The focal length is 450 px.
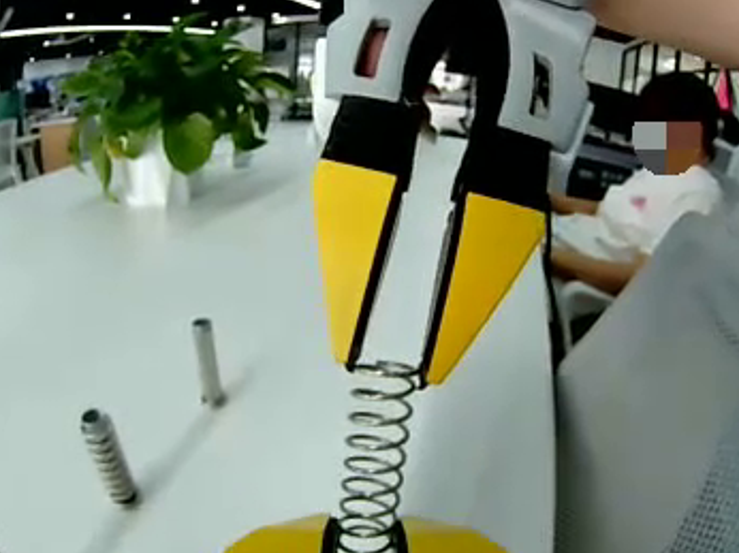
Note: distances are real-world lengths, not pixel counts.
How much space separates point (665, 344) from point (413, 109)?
0.687 feet

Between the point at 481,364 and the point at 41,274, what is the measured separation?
473mm

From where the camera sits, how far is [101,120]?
575mm

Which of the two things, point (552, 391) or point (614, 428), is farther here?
point (552, 391)

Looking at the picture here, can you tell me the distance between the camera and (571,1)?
11.8 centimetres

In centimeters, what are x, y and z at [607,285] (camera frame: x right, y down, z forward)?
(50.4, 0.7, 86.6)

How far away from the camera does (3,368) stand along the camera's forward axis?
10.41 inches

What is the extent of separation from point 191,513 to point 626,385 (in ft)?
0.838

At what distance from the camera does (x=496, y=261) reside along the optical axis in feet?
0.349

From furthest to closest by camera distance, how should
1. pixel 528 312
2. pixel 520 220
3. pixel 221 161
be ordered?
pixel 221 161 → pixel 528 312 → pixel 520 220

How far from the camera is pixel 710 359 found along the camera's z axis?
0.617 ft

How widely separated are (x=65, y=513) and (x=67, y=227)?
21.07 inches

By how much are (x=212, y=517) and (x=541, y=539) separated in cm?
16.2

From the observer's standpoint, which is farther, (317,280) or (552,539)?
(317,280)

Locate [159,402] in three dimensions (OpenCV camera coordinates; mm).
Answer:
(-134, 78, 258)

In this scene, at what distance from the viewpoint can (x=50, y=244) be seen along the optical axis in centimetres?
50.3

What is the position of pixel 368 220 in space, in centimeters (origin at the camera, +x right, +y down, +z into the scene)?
(0.0, -1.3, 10.9)

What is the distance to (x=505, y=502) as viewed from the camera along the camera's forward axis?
0.206m

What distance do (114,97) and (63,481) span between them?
54.9 cm

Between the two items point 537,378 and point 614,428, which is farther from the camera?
point 537,378

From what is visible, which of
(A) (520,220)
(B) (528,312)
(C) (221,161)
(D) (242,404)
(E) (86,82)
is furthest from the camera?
(C) (221,161)

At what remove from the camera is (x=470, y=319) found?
0.346ft

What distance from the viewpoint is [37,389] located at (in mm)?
250
